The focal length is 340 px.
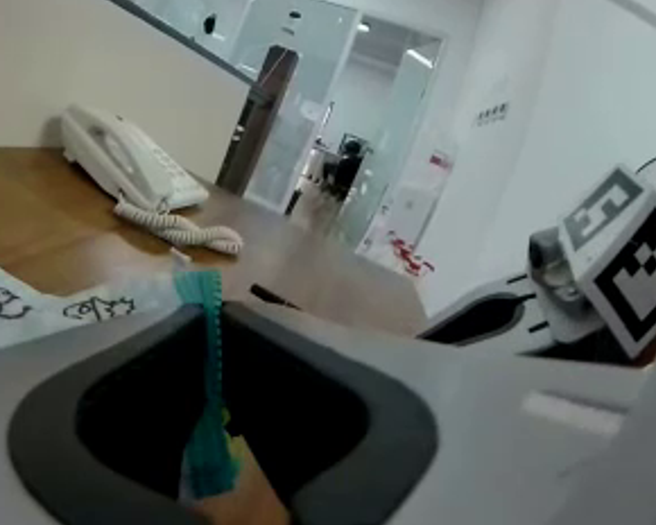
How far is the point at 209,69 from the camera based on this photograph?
2.381ft

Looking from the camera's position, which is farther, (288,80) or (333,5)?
(333,5)

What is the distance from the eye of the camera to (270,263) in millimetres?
444

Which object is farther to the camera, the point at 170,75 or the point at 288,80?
the point at 288,80

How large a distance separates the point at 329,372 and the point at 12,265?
24.5cm

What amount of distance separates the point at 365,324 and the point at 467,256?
1605mm

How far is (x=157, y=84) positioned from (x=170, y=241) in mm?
420

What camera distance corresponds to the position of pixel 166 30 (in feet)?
1.632

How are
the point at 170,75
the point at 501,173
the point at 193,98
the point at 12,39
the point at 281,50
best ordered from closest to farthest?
the point at 12,39 < the point at 170,75 < the point at 193,98 < the point at 281,50 < the point at 501,173

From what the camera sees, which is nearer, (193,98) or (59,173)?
(59,173)

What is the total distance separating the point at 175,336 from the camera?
0.297ft

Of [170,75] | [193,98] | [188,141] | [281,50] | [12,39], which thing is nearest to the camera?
[12,39]

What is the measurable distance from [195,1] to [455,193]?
142.83 inches

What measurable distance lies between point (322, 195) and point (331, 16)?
2049 millimetres

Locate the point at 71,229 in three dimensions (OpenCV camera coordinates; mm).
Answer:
(-236, -16, 265)

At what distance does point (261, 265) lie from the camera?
0.426 meters

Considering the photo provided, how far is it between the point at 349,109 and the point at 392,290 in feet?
12.166

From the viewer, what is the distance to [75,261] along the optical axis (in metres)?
0.237

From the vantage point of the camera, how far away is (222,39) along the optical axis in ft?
10.540

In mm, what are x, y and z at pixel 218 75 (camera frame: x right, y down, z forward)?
(-279, -496, 790)

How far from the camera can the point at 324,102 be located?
134.24 inches

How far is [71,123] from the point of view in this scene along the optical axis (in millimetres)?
340

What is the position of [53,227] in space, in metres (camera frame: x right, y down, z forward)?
(-0.246, -0.015, 0.250)
